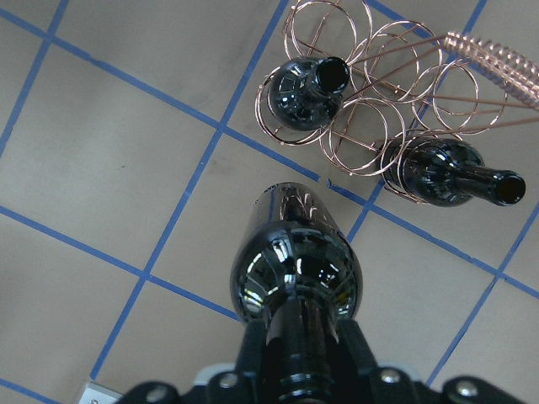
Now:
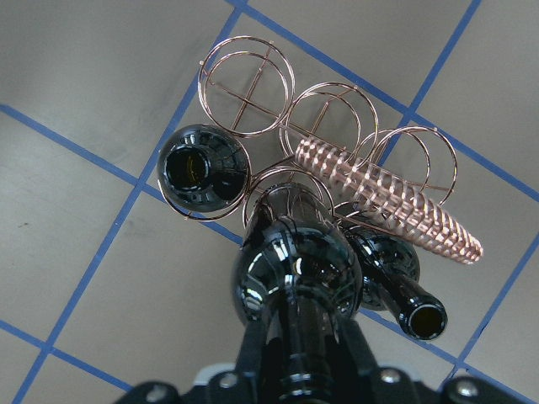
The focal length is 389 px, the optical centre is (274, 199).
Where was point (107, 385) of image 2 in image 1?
[197, 305]
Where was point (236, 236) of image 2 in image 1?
[305, 169]
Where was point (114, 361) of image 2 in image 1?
[202, 284]
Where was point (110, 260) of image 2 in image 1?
[197, 195]
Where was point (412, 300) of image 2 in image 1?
[495, 176]
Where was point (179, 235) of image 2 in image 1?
[256, 171]
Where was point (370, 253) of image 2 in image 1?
[444, 159]
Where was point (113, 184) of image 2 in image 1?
[198, 128]
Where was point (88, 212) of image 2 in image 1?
[177, 154]
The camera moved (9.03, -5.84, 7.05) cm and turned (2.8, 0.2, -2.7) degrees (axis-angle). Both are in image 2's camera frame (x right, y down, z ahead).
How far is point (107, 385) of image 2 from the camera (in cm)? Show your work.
Match in image 1: (197, 305)
Lens distortion: small
With the camera's turn undone = (197, 305) rotated by (-2.8, -0.2, 2.7) degrees = (189, 322)
Disparity in x = 189 - 107 = 82 px
Pixels from centre = 189 - 274 = -85 px
Depth = (focal length · move right - pixels from centre · move ahead) / disparity = (389 · 9.03 - (-85) · 7.05) / 82 = (3512.67 - (-599.25)) / 82 = 4111.92 / 82 = 50.1 cm
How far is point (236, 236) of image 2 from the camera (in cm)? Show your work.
Match in image 1: (305, 169)
Lens distortion: small
With the camera's turn undone = (305, 169) rotated by (-2.8, -0.2, 2.7) degrees = (304, 190)
Disparity in x = 304 - 236 = 68 px
Pixels from centre = 304 - 274 = 30 px
Depth = (focal length · move right - pixels from centre · move ahead) / disparity = (389 · 9.03 - 30 · 7.05) / 68 = (3512.67 - 211.5) / 68 = 3301.17 / 68 = 48.5 cm
